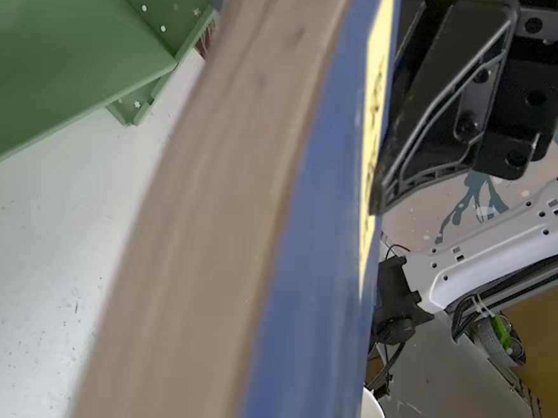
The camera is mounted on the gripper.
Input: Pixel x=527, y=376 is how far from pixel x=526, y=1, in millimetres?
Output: 1004 mm
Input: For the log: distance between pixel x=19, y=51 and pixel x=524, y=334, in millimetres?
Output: 1005 mm
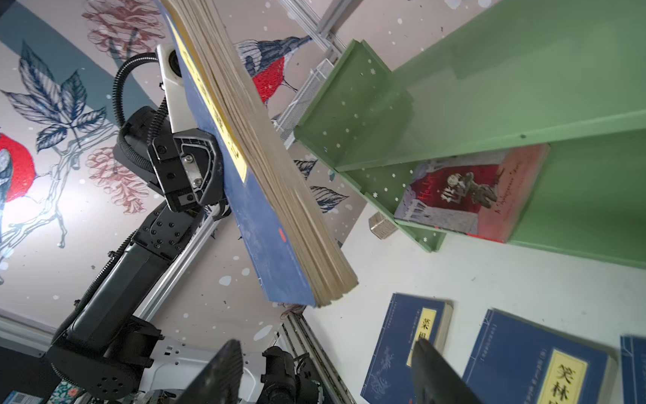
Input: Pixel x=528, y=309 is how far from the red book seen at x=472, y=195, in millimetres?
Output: 163 mm
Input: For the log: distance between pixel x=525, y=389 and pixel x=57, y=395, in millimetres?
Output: 1039 mm
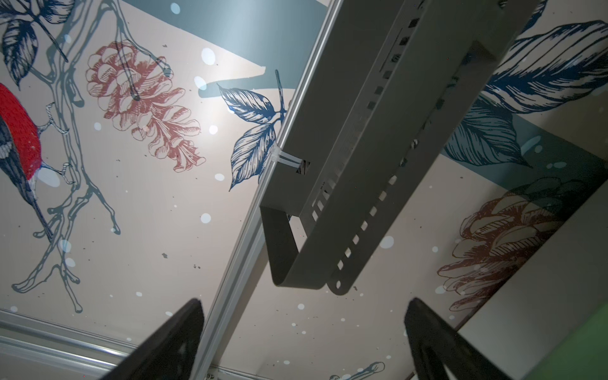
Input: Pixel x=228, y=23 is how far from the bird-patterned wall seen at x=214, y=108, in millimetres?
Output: 94 mm
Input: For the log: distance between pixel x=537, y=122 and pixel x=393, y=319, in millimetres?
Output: 374 mm
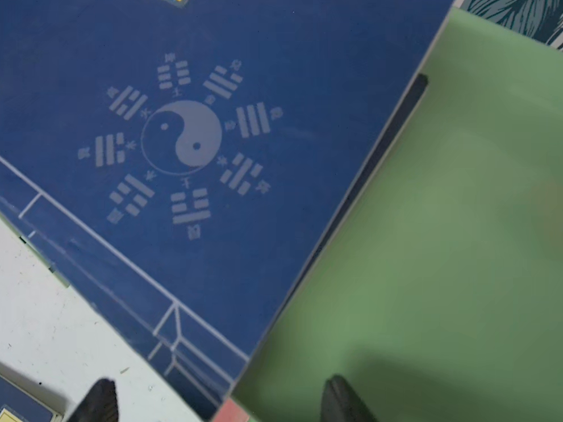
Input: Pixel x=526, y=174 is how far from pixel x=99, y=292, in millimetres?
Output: 149 mm
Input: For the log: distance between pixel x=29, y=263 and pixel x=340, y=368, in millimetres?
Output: 380 mm
